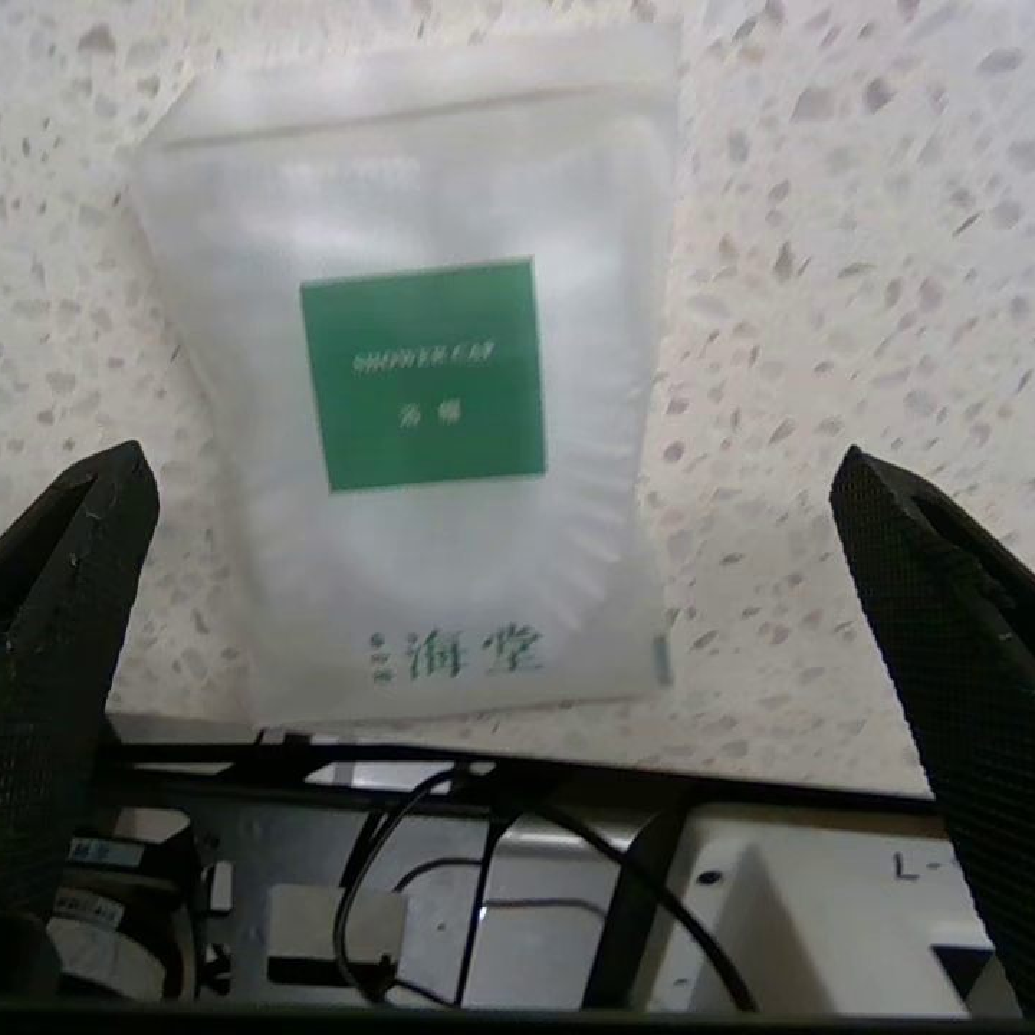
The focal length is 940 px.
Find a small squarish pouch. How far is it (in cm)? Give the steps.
Position in the image: (420, 575)
Edges: (207, 401), (655, 358)
Span in pixels = √((655 − 207)² + (401 − 358)²) = 450 px
Physical span ≈ 5.9 cm
Depth = focal length × physical span ÷ span in pixels = 940 × 5.9 ÷ 450 = 12.3 cm
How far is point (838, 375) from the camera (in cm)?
13.5
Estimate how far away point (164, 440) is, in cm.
14.1
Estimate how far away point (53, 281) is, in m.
0.129
